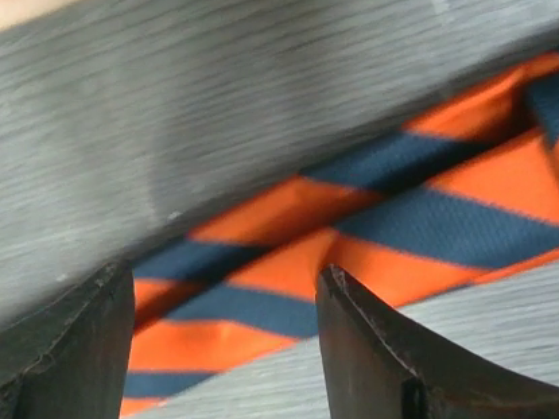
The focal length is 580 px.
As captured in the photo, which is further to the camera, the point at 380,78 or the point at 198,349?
the point at 198,349

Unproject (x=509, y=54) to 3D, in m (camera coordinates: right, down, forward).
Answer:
(0.050, -0.034, 0.130)

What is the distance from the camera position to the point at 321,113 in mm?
140

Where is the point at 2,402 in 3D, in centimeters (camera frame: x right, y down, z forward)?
(-3.1, 2.2, 6.3)

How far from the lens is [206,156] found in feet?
0.48

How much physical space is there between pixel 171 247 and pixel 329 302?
0.183 feet

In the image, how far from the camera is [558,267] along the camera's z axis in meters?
0.16

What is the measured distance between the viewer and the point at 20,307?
7.20 inches

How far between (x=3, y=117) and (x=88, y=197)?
0.03 m

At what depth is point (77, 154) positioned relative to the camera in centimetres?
14.9

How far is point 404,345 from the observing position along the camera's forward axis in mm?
91

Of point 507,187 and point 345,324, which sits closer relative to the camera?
point 345,324

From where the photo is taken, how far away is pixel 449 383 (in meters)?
0.07

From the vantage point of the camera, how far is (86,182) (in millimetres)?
154

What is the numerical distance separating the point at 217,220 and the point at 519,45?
0.274ft

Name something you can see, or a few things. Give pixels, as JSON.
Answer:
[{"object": "tie", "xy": [480, 198]}]

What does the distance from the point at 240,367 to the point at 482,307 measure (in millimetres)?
79

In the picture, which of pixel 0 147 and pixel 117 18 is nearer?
pixel 117 18
